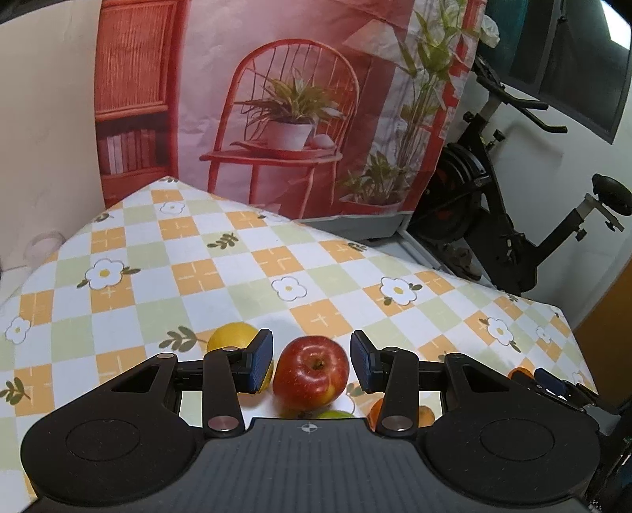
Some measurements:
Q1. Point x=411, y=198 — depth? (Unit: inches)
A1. ~49.0 in

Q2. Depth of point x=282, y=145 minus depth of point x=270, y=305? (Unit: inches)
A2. ~18.5 in

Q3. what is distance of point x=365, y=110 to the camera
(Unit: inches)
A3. ~33.3 in

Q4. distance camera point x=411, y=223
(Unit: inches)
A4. ~55.9 in

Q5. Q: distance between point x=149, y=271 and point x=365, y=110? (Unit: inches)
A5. ~32.2 in

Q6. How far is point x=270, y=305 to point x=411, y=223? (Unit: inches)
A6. ~49.0 in

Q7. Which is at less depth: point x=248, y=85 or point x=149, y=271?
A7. point x=149, y=271

